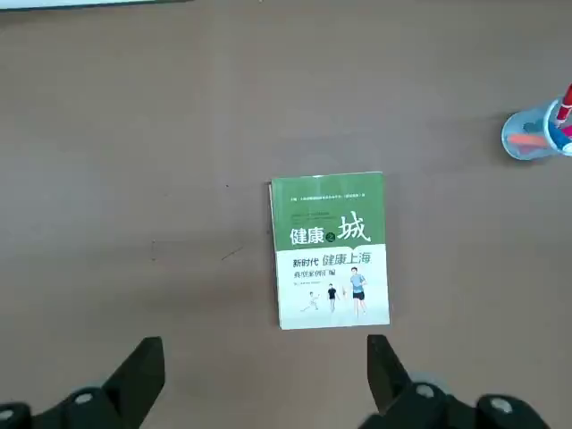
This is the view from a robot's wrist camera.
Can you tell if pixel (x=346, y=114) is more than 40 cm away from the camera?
yes
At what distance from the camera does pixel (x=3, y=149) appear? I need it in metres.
Estimated at 0.563 m.
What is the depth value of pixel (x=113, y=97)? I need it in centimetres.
Around 56.3 cm.
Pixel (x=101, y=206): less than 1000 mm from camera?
yes
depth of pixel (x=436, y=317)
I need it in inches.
23.4 in or so.
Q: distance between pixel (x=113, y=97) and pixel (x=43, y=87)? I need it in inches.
I get 4.5 in.
